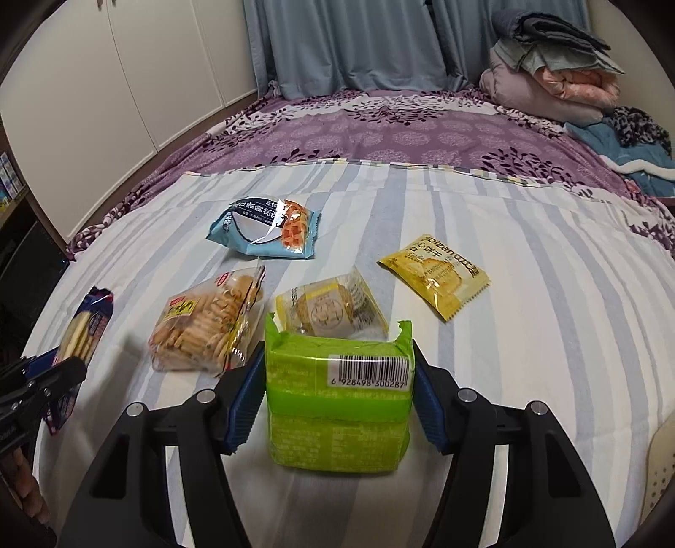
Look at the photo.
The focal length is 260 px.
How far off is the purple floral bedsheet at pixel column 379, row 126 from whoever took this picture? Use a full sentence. The purple floral bedsheet at pixel column 379, row 126 appears at a camera distance of 64.0 cm.
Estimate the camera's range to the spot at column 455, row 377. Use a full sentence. The distance between the lens and the spot at column 455, row 377 is 13.1 cm.
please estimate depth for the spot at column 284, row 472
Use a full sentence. Looking through the camera, the spot at column 284, row 472 is about 10.9 cm away.
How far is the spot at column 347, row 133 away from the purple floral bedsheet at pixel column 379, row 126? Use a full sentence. The vector from the spot at column 347, row 133 to the purple floral bedsheet at pixel column 379, row 126 has a length of 10.2 cm.
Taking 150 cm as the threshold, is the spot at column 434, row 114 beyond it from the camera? no
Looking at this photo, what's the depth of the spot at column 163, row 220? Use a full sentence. Looking through the camera, the spot at column 163, row 220 is about 36.8 cm away.
